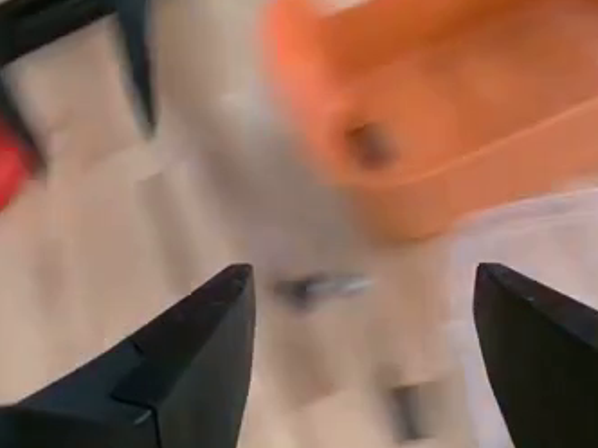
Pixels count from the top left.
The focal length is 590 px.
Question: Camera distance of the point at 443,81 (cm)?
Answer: Its depth is about 46.6cm.

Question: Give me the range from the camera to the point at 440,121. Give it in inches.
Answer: Roughly 17.8in from the viewpoint.

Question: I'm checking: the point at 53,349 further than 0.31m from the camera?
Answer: Yes.

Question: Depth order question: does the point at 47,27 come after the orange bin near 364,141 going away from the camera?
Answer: Yes.

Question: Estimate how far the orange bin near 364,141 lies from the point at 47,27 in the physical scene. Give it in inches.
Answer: Estimated: 14.7in.

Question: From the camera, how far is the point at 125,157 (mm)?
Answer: Somewhere near 520mm.

